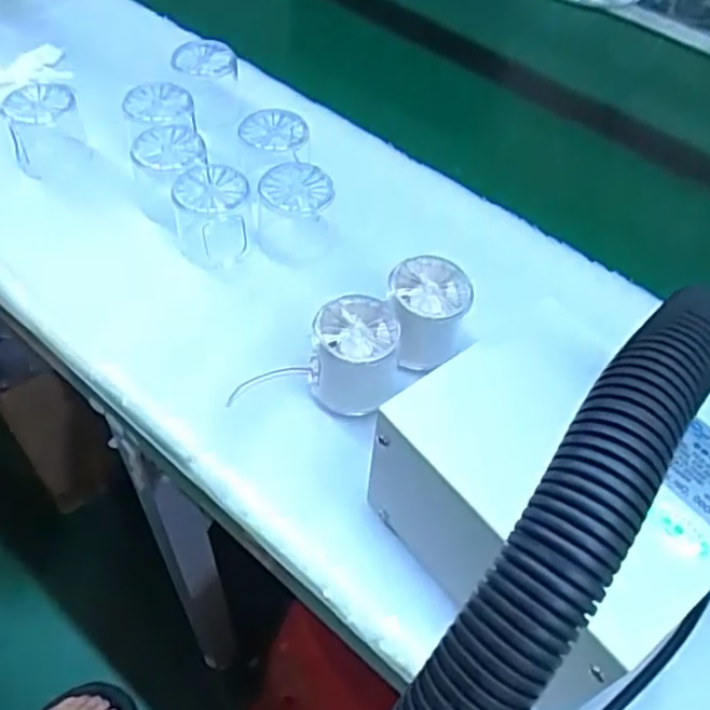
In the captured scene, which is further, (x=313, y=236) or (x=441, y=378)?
(x=441, y=378)

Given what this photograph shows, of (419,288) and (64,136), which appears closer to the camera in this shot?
(419,288)

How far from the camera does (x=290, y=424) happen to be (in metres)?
0.482

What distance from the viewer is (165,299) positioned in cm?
55.2

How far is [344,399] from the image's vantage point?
0.469 m

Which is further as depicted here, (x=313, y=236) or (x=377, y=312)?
(x=313, y=236)

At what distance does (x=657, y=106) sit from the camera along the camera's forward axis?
51.51 inches

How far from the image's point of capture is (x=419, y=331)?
454 millimetres

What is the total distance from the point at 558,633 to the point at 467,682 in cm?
2.6

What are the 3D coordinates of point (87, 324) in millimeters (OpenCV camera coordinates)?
(-208, -24, 560)

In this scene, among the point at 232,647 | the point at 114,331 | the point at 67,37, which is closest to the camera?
the point at 114,331

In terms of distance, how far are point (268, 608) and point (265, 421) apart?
0.691 metres

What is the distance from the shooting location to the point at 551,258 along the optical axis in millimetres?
613

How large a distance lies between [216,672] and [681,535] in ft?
3.205

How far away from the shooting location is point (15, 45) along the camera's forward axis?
71.9 cm

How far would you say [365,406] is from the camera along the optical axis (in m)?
0.465

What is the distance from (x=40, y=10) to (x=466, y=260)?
0.533 metres

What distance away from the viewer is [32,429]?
3.212ft

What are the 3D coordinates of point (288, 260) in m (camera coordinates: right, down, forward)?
(-0.052, -0.074, 0.562)

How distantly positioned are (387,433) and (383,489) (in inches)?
2.18

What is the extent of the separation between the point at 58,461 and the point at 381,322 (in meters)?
0.730

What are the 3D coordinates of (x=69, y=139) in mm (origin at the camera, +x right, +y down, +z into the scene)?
(-252, -190, 635)

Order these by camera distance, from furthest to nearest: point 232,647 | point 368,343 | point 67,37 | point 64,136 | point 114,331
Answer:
point 232,647
point 67,37
point 64,136
point 114,331
point 368,343
